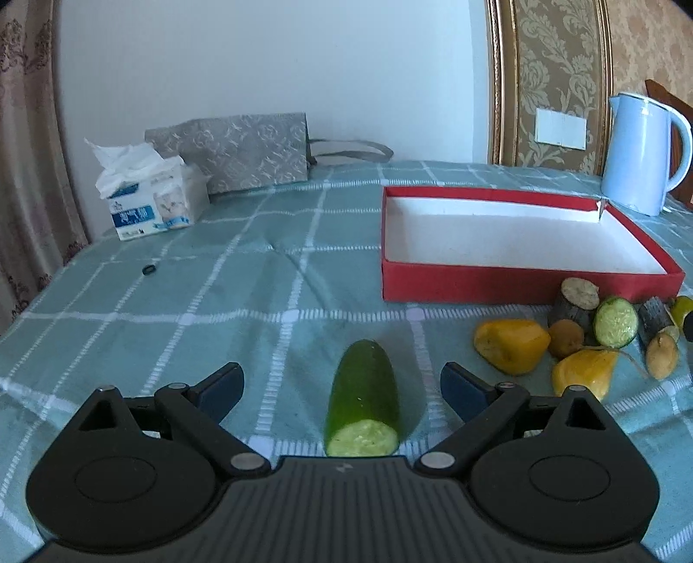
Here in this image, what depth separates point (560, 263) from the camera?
0.269 metres

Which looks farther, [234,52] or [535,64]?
[234,52]

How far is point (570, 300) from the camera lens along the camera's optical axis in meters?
0.183

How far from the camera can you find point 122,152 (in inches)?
13.40

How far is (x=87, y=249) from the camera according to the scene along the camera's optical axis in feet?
1.257

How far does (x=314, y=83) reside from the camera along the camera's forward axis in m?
0.668

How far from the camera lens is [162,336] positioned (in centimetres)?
22.2

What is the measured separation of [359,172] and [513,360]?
0.471m

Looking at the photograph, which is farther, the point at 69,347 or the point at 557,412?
the point at 69,347

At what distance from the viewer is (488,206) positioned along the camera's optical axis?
1.187 feet

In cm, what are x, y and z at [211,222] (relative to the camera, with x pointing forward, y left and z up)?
(41.1, 18.0, 9.0)

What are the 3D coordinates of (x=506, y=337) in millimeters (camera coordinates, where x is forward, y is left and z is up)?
(171, -95, -29)

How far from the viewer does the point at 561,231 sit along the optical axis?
0.325 m

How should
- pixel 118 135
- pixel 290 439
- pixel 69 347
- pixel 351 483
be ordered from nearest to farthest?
pixel 351 483, pixel 290 439, pixel 69 347, pixel 118 135

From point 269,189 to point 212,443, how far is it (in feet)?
1.603

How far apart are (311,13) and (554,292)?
786mm

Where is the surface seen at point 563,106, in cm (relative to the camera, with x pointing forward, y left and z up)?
(58.2, -55.8, 46.1)

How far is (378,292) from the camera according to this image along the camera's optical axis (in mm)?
253

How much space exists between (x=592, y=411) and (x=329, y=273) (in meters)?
0.231

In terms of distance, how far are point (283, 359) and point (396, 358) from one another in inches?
2.77

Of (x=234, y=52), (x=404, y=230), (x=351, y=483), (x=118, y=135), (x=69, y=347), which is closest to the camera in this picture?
(x=351, y=483)

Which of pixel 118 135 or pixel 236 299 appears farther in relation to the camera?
pixel 118 135

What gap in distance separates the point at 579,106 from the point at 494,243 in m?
0.683
